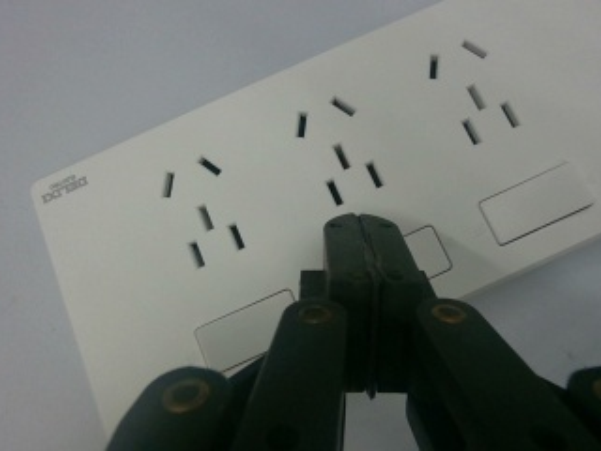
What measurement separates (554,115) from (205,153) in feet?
0.345

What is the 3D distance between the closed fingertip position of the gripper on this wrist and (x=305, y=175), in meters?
0.027

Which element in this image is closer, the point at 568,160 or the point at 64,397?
the point at 568,160

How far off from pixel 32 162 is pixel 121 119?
3.7cm

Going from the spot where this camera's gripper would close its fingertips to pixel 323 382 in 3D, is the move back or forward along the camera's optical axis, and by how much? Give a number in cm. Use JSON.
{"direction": "back", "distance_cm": 5.5}

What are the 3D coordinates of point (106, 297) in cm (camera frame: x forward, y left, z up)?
(12.3, 5.7, -2.1)

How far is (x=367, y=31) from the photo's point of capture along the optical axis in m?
0.153

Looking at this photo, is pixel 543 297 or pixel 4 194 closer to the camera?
pixel 543 297

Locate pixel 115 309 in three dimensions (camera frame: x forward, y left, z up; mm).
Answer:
(122, 54, -24)

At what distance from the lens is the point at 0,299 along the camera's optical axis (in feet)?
0.497

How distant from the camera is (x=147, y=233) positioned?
0.408ft

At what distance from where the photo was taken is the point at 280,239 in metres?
0.120

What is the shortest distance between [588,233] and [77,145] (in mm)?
175

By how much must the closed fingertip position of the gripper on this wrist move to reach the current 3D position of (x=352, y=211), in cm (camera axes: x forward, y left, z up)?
(0.7, -0.1, 1.0)

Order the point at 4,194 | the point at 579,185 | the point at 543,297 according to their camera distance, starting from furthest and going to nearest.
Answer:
the point at 4,194
the point at 543,297
the point at 579,185

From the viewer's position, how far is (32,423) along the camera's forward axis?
14.3cm

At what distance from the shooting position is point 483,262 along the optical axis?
11.2cm

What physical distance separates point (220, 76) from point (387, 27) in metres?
0.065

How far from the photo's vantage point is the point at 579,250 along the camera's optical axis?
13.3 cm

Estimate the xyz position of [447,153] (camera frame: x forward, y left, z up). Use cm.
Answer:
(11.8, -4.4, 2.1)

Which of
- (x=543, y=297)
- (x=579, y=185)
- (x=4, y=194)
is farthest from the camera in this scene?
(x=4, y=194)

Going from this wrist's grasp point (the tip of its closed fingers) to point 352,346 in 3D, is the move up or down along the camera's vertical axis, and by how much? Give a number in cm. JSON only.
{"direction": "down", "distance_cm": 1.7}

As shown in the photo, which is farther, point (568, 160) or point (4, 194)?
point (4, 194)

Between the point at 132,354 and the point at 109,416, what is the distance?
18 millimetres

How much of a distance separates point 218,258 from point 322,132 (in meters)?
0.048

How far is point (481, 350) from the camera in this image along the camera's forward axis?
0.199ft

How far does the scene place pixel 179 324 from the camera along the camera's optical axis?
0.391ft
